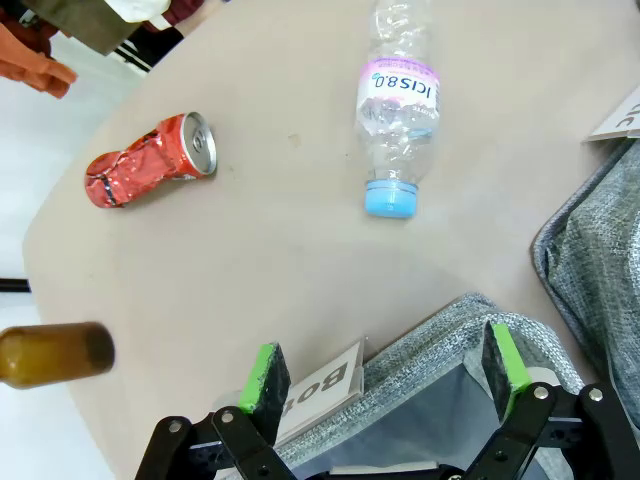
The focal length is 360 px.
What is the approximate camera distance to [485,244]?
0.749 feet

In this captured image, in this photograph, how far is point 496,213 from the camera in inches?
8.98

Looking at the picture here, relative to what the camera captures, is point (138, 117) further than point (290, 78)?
Yes

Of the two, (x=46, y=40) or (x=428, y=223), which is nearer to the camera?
(x=428, y=223)

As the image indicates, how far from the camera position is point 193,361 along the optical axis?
278 mm

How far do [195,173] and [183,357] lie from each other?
0.500ft

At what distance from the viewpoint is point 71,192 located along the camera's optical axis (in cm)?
34.5

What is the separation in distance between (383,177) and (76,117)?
135.3 cm

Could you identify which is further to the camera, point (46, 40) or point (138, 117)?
point (46, 40)

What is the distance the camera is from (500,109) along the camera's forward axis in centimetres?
23.3

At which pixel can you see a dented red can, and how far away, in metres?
(151, 159), 0.258 metres

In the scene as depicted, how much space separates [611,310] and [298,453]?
0.564ft

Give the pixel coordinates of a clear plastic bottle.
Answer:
[398, 110]

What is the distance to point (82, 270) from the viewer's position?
12.85 inches

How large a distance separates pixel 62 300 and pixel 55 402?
569 millimetres

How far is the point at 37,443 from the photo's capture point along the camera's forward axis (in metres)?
0.55

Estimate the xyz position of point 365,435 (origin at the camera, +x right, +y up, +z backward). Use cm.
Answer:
(3.2, -13.4, -23.0)

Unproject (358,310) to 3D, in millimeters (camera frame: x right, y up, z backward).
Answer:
(26, -45, -247)

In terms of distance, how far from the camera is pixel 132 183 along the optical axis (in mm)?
271
